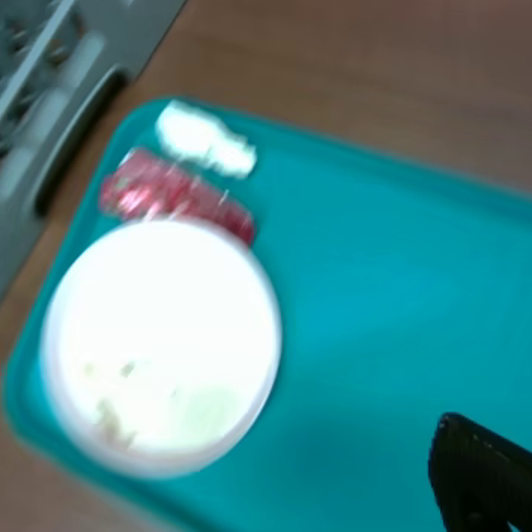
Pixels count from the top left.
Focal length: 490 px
Question: Would the red wrapper be in the half of this photo touching the neighbouring image if the neighbour went on the left?
Answer: yes

Question: To push the red wrapper off the farther of the photo's left and right edges, which side of it do I poke, right or left?
Answer: left

